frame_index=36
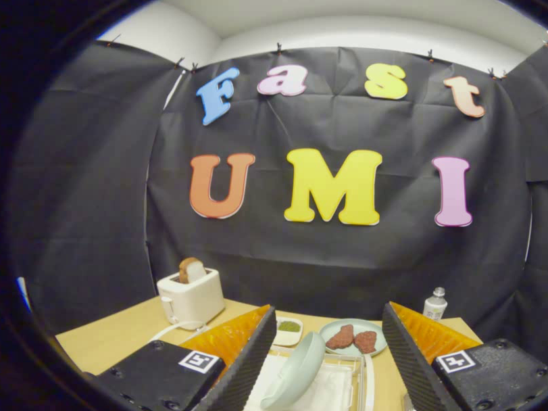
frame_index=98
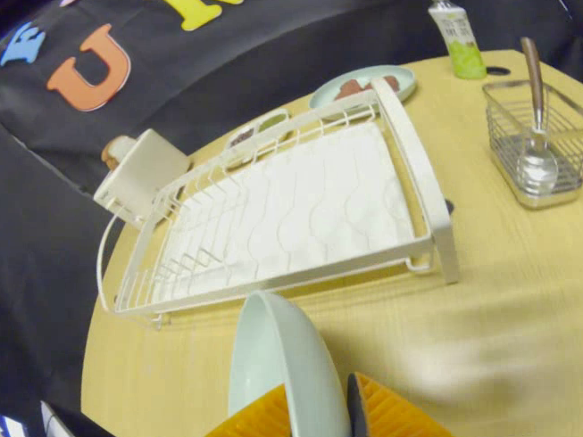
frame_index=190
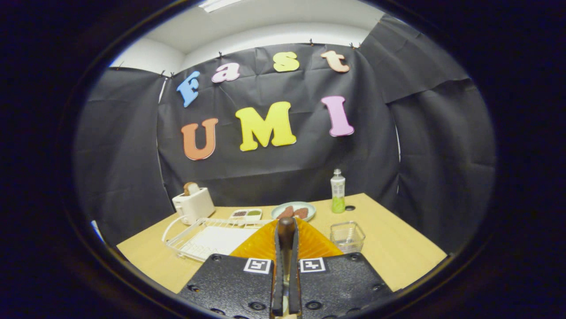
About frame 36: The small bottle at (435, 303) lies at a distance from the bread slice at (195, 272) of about 0.670 m.
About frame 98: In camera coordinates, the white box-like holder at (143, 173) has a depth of 0.525 m.
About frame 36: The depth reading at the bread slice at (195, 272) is 0.605 m.
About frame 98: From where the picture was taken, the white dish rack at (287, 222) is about 0.331 m away.
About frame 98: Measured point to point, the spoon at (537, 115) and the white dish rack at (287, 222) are 0.297 m apart.
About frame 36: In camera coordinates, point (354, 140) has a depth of 0.745 m.
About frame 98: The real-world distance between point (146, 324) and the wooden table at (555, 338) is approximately 0.510 m.
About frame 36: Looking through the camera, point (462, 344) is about 0.047 m away.
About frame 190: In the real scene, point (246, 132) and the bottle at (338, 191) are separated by 0.641 m, point to point.
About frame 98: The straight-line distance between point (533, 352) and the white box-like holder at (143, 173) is 0.657 m.
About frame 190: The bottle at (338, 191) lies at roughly 0.546 m from the camera.
